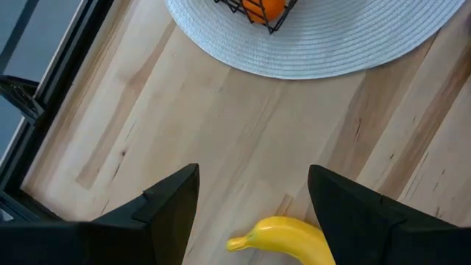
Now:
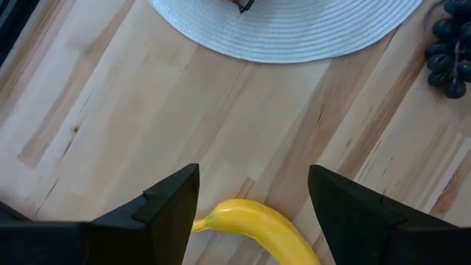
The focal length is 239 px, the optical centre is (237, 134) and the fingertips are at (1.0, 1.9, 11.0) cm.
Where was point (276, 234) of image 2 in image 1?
[317, 252]
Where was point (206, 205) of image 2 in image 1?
[245, 223]
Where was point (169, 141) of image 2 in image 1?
[207, 162]
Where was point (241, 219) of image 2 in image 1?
[281, 237]
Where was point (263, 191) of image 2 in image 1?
[303, 208]
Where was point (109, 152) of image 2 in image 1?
[152, 173]
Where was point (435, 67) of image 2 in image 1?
out of view
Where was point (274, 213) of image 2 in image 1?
[315, 230]
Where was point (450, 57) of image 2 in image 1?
out of view
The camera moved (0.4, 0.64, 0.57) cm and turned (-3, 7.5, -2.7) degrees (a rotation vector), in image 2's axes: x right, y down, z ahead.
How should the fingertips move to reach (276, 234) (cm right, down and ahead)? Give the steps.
Same point in image 1: (317, 252)
Lens distortion: small
Corrected for the turn = (317, 252) rotated by (3, -7.5, 2.7) degrees = (277, 236)
Parallax in y = 236 − 234 = 2 px, too small to triangulate
Depth by eye ≈ 23.1 cm
Right of the camera = (x − centre x) × depth / focal length = (276 − 237) × 23.1 / 239 = 3.8 cm
Down from the camera = (y − centre y) × depth / focal length = (234 − 134) × 23.1 / 239 = 9.7 cm
Offset = (right, down, depth) − fingertips = (3.8, 9.7, 23.1) − (1.0, 1.9, 11.0) = (2.8, 7.8, 12.1) cm
Between the fingers? no
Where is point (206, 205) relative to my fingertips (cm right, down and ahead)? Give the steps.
Same point in image 1: (245, 223)
Lens distortion: small
Corrected for the turn = (245, 223) rotated by (3, -7.5, 2.7) degrees = (210, 209)
Parallax in x = 210 − 206 = 4 px, too small to triangulate
Depth by eye ≈ 26.3 cm
Right of the camera = (x − centre x) × depth / focal length = (206 − 237) × 26.3 / 239 = -3.4 cm
Down from the camera = (y − centre y) × depth / focal length = (205 − 134) × 26.3 / 239 = 7.8 cm
Offset = (right, down, depth) − fingertips = (-3.4, 7.8, 26.3) − (1.0, 1.9, 11.0) = (-4.4, 5.9, 15.3) cm
Between the fingers? no
